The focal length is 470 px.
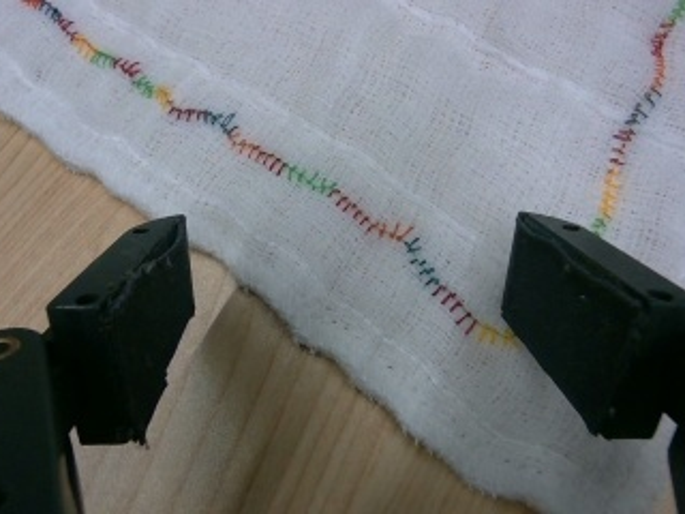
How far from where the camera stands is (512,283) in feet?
0.298

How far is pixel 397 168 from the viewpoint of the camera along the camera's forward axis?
0.121 m

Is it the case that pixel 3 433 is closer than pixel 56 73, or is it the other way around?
pixel 3 433

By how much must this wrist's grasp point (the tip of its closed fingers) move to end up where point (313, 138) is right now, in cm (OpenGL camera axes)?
(-1.2, 3.4, -1.3)

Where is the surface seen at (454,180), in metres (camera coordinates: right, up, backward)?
(0.026, 0.017, -0.108)

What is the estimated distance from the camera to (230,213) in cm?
11.8

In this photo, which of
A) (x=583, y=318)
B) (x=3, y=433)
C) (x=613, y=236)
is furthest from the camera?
(x=613, y=236)

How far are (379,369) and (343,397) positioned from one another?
0.033 ft

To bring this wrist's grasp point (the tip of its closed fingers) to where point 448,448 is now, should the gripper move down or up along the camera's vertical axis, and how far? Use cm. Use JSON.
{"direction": "down", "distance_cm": 3.8}

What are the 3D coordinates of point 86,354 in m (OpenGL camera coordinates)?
(-0.037, -0.014, -0.066)

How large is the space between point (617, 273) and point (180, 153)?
4.16 inches

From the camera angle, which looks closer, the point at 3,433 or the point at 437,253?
the point at 3,433

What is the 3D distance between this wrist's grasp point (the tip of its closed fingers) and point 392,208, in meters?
0.017

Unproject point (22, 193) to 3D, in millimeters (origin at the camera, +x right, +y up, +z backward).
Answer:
(-88, 17, -123)

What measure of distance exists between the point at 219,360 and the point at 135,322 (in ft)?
0.118

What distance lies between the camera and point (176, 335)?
0.308 feet

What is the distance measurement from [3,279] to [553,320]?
0.420 ft

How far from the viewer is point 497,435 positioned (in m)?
0.083

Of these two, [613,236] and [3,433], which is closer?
[3,433]

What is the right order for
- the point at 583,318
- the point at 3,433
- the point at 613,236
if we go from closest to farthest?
the point at 3,433 < the point at 583,318 < the point at 613,236

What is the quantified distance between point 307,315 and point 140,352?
0.043m

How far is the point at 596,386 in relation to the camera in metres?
0.073

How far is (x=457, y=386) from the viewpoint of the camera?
0.327ft

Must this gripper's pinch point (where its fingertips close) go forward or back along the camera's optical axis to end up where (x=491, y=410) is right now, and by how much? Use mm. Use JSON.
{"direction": "back", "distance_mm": 27}

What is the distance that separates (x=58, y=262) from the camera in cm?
11.6

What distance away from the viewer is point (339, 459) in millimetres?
97

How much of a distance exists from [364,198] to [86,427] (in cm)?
7.8
